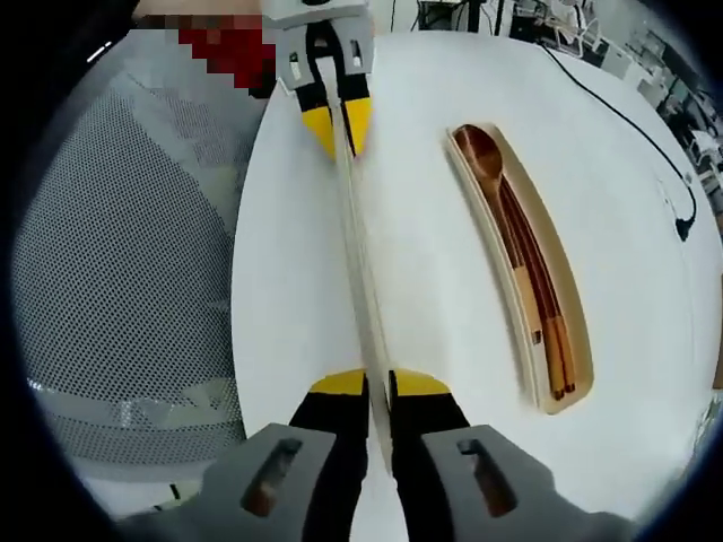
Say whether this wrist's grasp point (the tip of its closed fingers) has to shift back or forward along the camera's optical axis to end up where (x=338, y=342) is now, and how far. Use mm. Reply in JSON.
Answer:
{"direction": "forward", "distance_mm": 29}

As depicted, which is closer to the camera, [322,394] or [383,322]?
[322,394]

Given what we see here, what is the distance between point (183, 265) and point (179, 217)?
0.162 ft

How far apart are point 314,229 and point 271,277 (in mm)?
52

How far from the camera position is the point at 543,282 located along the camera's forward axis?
0.136m

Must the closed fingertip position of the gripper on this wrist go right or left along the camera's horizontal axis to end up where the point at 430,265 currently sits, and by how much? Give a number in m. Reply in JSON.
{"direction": "right", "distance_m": 0.029}

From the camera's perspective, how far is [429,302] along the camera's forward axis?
156mm

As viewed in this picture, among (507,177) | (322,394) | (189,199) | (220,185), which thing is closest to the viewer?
(322,394)

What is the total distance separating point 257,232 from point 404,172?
14.1cm

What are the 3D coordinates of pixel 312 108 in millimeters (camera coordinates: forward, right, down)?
(150, -47, -119)

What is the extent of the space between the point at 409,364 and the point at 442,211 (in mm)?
113

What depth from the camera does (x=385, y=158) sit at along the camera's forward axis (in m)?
0.200

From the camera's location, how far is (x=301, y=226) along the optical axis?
0.190 meters

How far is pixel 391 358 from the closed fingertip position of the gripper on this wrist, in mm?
21

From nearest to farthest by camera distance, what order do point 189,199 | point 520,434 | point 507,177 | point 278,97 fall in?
point 520,434 < point 507,177 < point 189,199 < point 278,97

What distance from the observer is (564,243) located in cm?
15.3

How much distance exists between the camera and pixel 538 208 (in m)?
0.145

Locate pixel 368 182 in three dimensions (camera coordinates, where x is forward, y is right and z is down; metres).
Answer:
(0.194, -0.004, -0.070)

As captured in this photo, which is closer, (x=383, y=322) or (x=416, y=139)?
(x=383, y=322)

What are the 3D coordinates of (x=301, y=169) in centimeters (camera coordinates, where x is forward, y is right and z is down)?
(21.2, -7.0, -9.2)

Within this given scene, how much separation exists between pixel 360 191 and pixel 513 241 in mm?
126

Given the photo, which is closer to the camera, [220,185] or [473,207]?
[473,207]

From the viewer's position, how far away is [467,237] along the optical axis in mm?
165

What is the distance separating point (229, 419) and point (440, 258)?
0.227 meters

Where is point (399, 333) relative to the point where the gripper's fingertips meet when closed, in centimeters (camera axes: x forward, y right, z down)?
(2.5, 0.6, -1.0)

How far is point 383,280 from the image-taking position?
166 mm

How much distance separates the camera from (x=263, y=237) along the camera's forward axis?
19.3 centimetres
